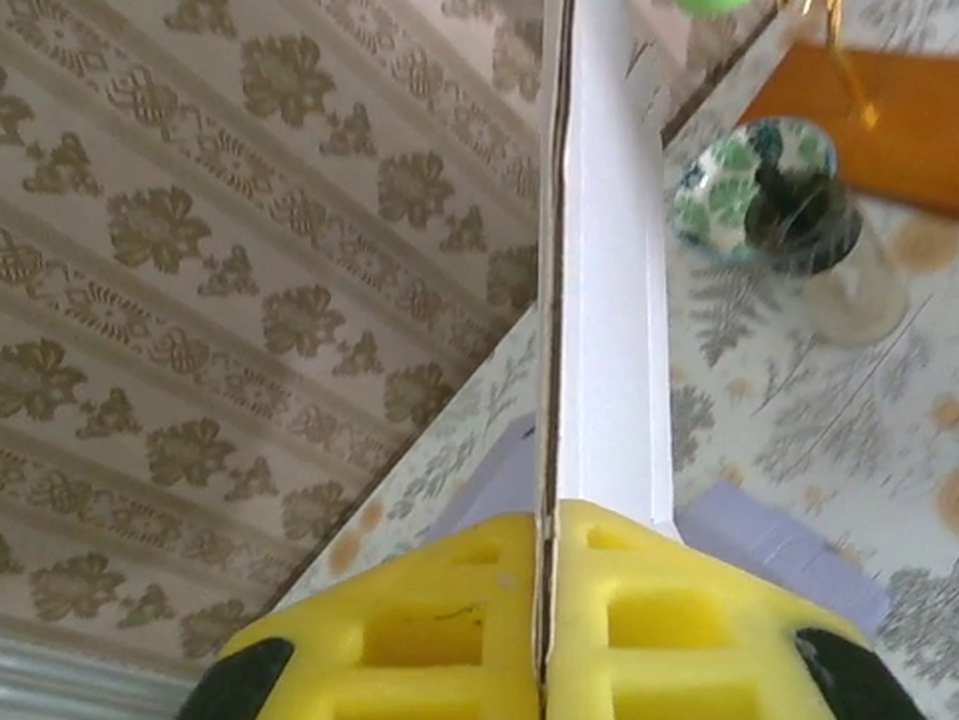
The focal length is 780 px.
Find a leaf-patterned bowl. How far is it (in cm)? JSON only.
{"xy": [714, 192], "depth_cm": 60.0}
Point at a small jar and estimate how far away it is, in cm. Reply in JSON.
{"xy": [826, 260], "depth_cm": 43.0}
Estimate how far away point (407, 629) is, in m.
0.072
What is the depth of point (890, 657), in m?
0.391
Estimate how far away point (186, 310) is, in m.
0.586
